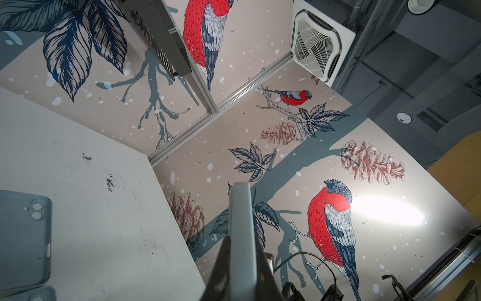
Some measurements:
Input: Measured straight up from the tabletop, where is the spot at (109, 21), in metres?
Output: 0.277 m.
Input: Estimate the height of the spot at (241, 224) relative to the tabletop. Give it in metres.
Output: 0.326 m.
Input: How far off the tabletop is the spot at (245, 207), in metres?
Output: 0.331 m.
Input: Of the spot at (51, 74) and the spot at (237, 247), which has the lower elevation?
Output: The spot at (51, 74).
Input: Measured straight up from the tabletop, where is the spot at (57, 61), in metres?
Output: 0.114 m.
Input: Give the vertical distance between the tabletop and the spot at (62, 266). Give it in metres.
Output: 0.000 m.
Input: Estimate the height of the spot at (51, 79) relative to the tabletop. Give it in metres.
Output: 0.065 m.
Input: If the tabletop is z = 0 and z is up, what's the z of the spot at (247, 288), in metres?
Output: 0.318 m.
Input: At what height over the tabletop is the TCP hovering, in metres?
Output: 0.316 m.
